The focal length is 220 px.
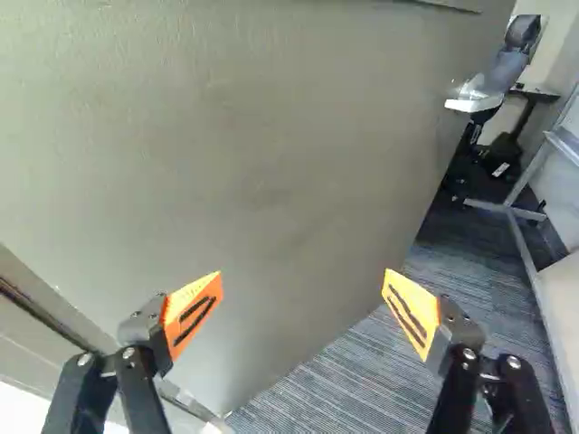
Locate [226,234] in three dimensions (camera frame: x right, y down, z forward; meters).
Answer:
(-0.116, 0.015, 0.354)

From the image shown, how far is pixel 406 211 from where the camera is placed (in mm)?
681

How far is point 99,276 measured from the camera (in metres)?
0.280

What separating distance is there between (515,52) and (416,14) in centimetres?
182.7

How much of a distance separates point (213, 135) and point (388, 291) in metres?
0.256

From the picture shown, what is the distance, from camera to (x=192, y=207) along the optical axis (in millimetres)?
298

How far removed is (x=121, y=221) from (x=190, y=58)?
0.200 meters

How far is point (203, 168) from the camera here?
278 mm

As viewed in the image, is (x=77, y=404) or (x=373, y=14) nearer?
(x=77, y=404)

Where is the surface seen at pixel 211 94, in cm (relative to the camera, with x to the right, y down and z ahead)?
(-9.6, -14.5, 23.9)

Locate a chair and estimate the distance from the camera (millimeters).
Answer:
(507, 68), 1388 millimeters

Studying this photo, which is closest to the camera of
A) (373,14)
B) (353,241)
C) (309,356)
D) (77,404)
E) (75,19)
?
(77,404)

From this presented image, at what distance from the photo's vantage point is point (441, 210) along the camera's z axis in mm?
1731

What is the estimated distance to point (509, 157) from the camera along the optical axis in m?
1.986

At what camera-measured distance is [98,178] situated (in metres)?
0.225

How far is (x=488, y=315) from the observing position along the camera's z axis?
1095mm

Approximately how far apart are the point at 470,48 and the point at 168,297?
665mm

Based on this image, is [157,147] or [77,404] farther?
[157,147]
